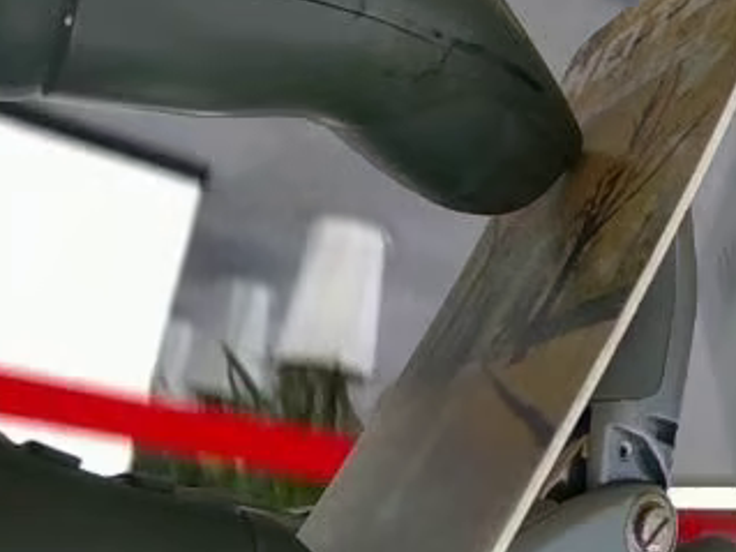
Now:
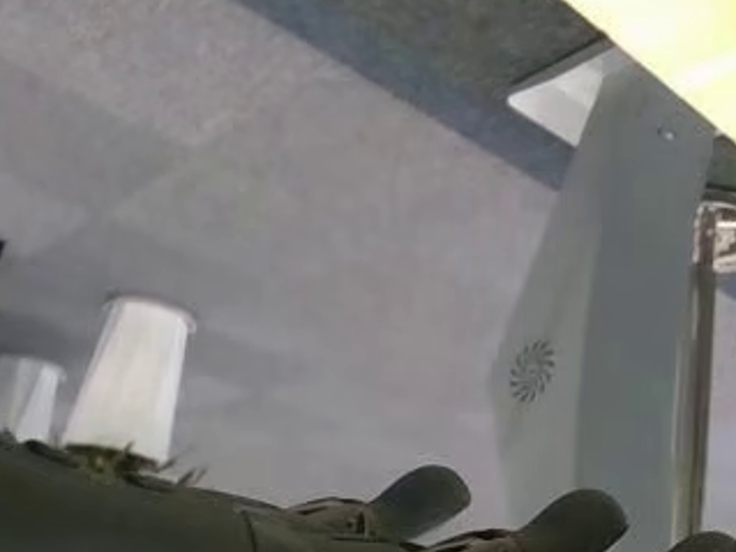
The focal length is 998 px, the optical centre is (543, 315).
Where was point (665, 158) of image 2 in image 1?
out of view
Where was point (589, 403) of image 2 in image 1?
out of view
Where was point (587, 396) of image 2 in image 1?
out of view
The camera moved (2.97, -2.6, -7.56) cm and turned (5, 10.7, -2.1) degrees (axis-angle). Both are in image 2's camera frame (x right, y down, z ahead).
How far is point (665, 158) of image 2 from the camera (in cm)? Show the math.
Same point in image 1: out of view, so can't triangulate
Estimated depth ≈ 152.0 cm
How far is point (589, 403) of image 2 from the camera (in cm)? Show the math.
Same point in image 1: out of view, so can't triangulate
Estimated depth ≈ 132.0 cm
